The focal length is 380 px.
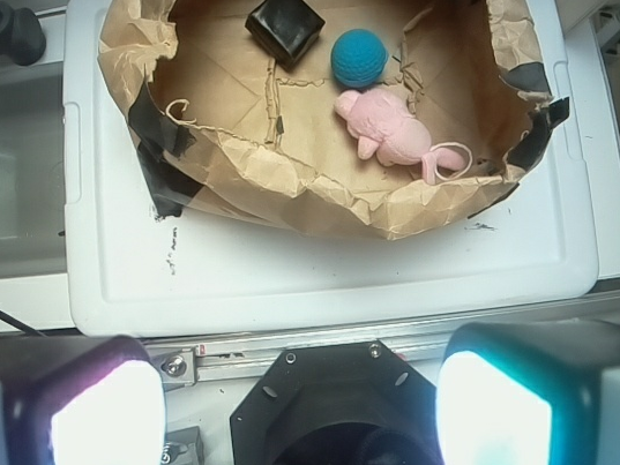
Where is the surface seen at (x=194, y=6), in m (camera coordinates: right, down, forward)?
(-0.093, -0.184, 0.294)

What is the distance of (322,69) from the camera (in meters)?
0.295

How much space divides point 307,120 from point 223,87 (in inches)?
2.85

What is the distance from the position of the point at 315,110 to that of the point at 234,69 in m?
0.073

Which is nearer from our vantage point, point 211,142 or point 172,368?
point 211,142

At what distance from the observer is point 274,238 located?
1.013 ft

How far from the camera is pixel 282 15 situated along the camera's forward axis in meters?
0.275

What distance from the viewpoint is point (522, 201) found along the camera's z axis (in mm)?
319

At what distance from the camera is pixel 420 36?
0.960ft

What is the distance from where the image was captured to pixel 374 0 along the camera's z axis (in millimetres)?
295

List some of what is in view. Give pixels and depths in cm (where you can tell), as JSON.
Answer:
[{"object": "white lid", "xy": [284, 277]}, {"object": "paper bowl", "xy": [284, 180]}, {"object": "teal ball", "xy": [358, 57], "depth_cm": 26.9}, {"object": "black box", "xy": [284, 22], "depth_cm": 27.5}]

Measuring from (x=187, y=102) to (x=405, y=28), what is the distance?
181mm

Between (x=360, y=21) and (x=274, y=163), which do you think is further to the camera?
(x=360, y=21)

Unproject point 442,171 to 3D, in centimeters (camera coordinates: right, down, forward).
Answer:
(9.6, -4.4, 27.8)

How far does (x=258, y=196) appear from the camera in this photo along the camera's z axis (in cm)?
20.2

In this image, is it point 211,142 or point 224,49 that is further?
point 224,49

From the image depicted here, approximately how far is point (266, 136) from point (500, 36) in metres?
0.169

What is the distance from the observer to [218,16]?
29.6 cm
